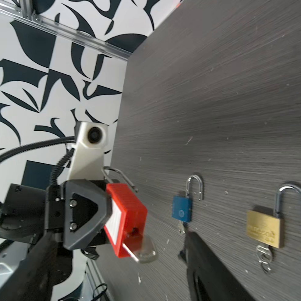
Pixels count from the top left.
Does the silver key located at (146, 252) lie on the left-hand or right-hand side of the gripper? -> right
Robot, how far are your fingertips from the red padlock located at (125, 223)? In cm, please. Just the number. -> 6.3
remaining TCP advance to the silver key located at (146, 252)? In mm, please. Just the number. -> 32
